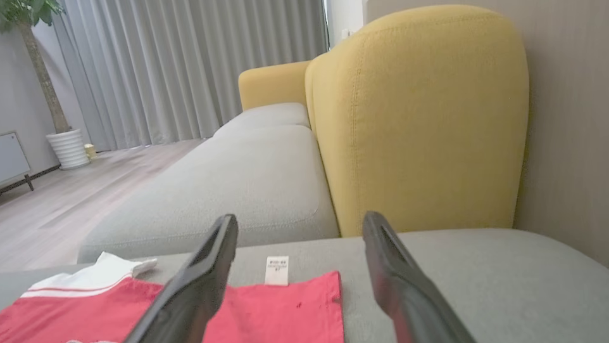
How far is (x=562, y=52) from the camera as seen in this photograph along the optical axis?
465 mm

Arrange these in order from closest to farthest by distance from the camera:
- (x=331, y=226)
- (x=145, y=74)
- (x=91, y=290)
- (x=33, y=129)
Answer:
(x=91, y=290), (x=331, y=226), (x=33, y=129), (x=145, y=74)

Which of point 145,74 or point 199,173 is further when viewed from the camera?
point 145,74

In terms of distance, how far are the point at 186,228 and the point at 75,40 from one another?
4.02 meters

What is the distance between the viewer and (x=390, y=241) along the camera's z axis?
9.5cm

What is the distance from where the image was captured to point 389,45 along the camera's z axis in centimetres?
48.8

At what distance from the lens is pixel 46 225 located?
1685 millimetres

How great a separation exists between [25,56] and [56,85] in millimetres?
404

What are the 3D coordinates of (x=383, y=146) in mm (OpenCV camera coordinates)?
(127, -39, 514)

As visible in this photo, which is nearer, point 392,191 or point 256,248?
point 256,248

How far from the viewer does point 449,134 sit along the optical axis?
0.50m

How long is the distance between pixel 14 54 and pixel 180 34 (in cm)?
156.0

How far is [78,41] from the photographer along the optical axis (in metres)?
3.50

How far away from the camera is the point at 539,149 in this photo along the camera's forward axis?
1.720ft

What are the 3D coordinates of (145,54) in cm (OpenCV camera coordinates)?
(-178.1, -131.2, 355.3)

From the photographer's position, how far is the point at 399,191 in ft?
1.75

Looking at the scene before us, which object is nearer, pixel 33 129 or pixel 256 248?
pixel 256 248

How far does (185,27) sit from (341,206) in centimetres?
359.0

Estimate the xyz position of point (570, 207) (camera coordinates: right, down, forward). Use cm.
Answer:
(40.0, 5.4, 46.6)

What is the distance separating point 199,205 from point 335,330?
49.8cm

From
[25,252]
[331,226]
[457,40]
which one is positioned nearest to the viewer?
[457,40]

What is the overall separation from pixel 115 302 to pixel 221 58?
364.3 centimetres

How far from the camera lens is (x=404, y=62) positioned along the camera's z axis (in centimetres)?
48.3
